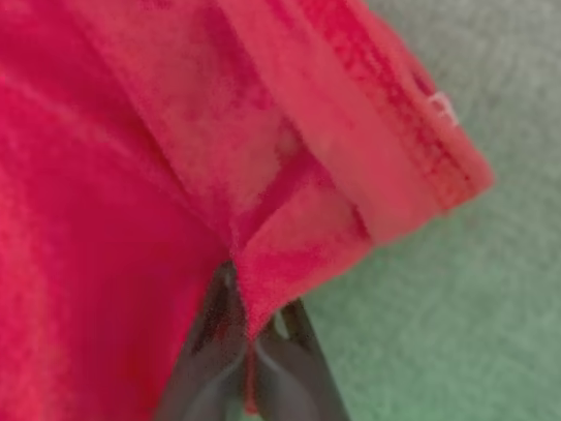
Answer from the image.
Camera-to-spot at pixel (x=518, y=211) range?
10.5 centimeters
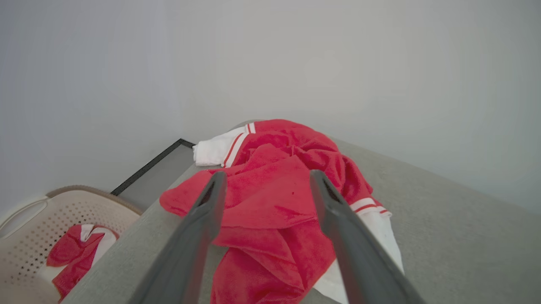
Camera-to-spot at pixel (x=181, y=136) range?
82.2 centimeters
